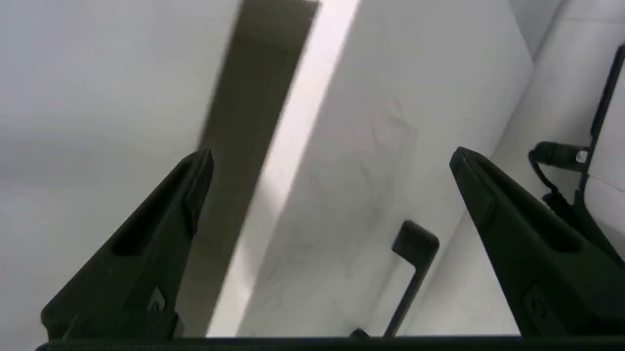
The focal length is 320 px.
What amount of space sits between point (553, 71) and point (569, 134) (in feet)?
0.29

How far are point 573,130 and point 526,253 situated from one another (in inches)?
18.49

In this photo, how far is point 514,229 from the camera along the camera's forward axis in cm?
9.0

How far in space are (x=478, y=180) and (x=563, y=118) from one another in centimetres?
43.9

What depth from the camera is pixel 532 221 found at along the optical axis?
0.292ft

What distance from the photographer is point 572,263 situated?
0.246 ft

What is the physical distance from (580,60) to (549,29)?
5.8 centimetres

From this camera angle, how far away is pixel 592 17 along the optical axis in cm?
41.0

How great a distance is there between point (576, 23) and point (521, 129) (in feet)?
0.48

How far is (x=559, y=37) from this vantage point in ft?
1.38

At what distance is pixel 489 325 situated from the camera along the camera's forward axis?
501mm

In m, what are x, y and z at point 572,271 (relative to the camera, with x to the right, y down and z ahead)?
(0.060, 0.021, 0.073)

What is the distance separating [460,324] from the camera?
518mm

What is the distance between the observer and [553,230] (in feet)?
0.28

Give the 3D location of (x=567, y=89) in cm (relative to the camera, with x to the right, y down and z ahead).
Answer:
(34.2, -12.5, 42.6)

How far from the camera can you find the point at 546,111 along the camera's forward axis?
43.5cm

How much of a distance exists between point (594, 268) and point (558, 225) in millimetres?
13

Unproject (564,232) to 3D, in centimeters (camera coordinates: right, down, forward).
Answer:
(6.5, 1.3, 8.2)
